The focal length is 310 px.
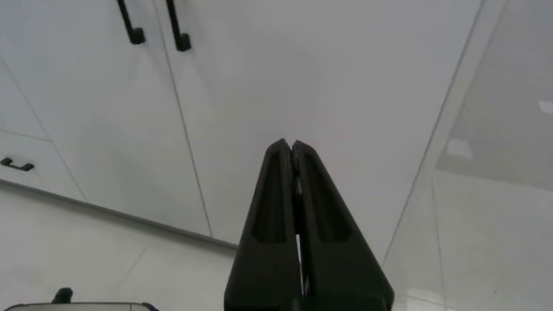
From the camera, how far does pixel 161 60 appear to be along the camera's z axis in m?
0.494

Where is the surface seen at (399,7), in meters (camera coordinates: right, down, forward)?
(0.137, -0.166, 0.343)

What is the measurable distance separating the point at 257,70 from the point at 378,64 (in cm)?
16.1

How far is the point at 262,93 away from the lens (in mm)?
452

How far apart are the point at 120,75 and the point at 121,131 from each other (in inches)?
5.34

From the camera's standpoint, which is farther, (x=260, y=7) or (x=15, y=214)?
(x=15, y=214)

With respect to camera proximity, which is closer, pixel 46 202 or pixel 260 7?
pixel 260 7

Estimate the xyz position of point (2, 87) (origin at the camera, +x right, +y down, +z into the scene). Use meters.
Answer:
(-0.589, -0.146, 0.643)

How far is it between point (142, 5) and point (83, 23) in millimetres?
128

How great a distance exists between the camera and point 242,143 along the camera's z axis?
526mm

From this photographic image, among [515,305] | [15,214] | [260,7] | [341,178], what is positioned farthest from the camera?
[15,214]

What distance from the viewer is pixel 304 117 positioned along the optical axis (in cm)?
46.0

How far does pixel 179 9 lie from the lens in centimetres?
41.2

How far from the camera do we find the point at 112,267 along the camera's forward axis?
0.794m

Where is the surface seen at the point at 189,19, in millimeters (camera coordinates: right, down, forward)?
(-118, -186, 415)

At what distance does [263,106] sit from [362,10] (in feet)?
0.612

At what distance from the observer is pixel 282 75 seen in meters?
0.427

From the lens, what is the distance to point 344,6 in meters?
0.357

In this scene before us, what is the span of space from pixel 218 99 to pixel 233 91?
0.035 meters

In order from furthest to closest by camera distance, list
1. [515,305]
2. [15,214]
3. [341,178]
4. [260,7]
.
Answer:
[15,214] > [515,305] > [341,178] > [260,7]

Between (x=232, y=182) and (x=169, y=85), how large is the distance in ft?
0.701

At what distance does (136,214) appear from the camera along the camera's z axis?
802 millimetres

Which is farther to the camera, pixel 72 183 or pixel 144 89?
pixel 72 183
